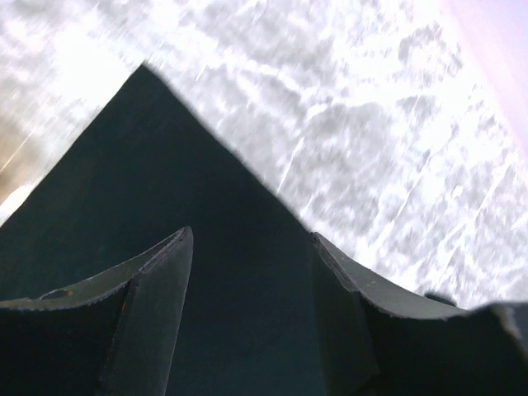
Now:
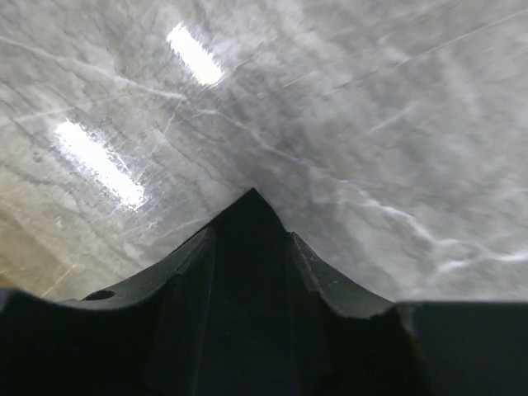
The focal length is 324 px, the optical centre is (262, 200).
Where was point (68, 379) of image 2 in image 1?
on the gripper
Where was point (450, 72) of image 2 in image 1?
out of view
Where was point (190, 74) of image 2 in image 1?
out of view
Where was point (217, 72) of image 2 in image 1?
out of view
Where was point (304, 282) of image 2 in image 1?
on the gripper
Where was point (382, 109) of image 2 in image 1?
out of view
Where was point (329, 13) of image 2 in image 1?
out of view
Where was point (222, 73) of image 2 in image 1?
out of view
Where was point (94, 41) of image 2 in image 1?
out of view
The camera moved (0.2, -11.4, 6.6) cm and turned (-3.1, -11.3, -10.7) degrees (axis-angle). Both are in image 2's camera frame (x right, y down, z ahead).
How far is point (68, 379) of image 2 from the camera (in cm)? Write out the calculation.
Match in image 1: it moves with the camera, so can't triangulate
Depth by eye ≈ 4.6 cm
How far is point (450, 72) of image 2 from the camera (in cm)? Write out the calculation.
Match in image 1: out of view, so can't triangulate
Depth by eye ≈ 15.5 cm
